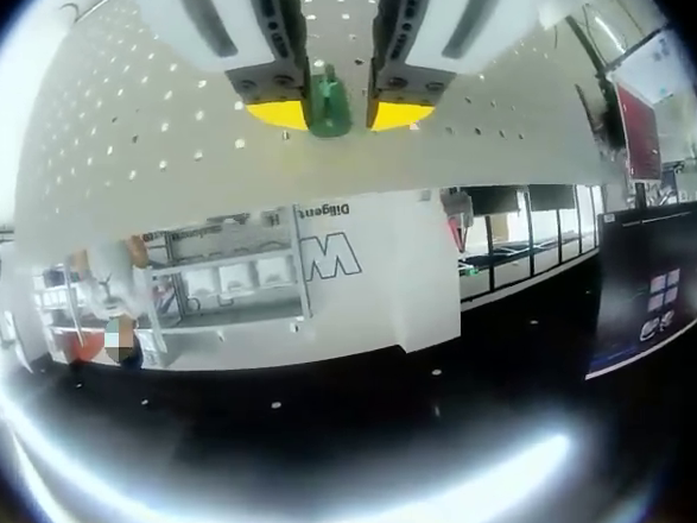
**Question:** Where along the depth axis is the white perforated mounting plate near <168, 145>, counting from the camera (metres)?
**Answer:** Roughly 0.11 m.

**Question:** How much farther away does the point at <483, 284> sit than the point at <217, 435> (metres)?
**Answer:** Roughly 1.95 m.

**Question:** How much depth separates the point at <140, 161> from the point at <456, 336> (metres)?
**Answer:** Roughly 2.75 m.

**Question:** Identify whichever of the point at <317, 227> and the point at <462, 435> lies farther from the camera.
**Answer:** The point at <317, 227>.

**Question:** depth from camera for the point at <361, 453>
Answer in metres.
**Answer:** Roughly 1.58 m.

